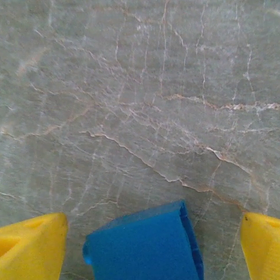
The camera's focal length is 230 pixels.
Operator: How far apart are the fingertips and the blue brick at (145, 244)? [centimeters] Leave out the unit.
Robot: 1.1
